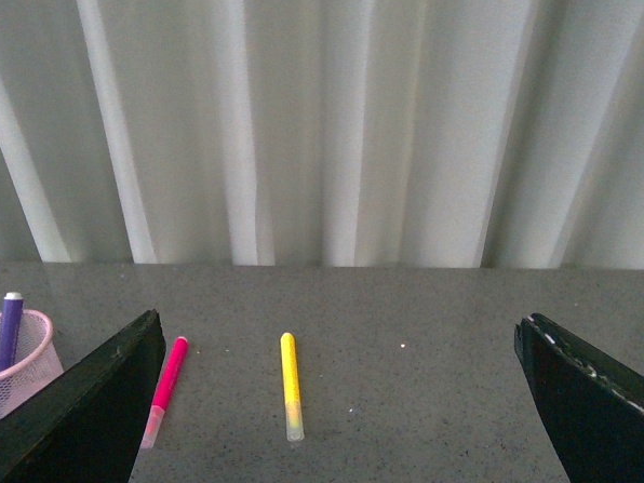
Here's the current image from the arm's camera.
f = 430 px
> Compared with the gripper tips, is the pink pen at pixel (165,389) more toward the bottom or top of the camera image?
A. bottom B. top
A. bottom
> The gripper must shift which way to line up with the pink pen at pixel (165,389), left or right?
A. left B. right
A. left
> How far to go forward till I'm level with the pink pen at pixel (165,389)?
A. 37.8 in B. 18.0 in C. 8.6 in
C. 8.6 in
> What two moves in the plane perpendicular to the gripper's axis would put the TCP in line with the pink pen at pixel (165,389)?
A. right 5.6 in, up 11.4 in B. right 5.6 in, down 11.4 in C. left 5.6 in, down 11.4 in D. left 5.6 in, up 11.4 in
C. left 5.6 in, down 11.4 in
